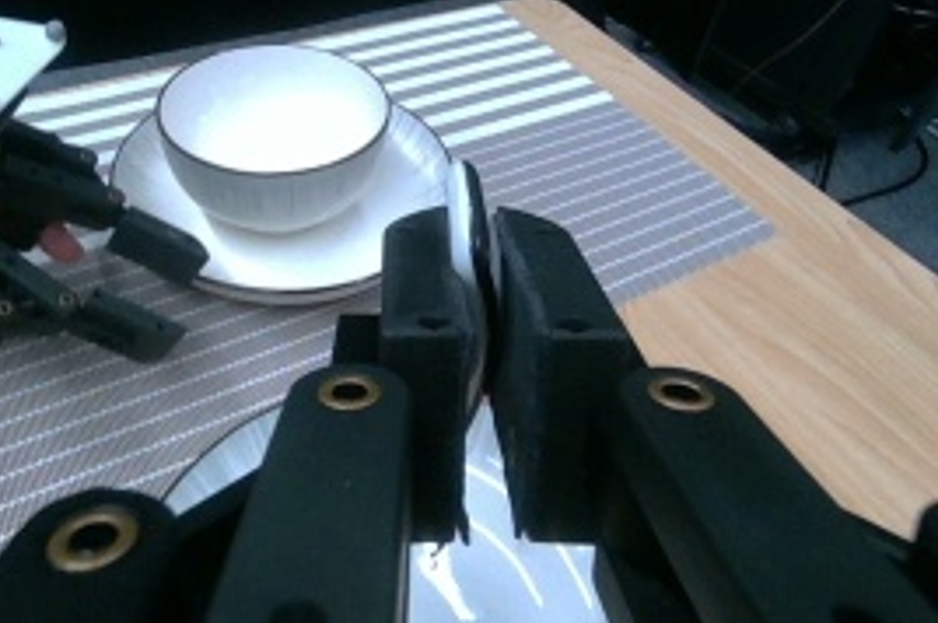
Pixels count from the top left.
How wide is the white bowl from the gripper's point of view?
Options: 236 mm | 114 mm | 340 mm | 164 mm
114 mm
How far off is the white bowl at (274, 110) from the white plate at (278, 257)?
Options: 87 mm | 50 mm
87 mm
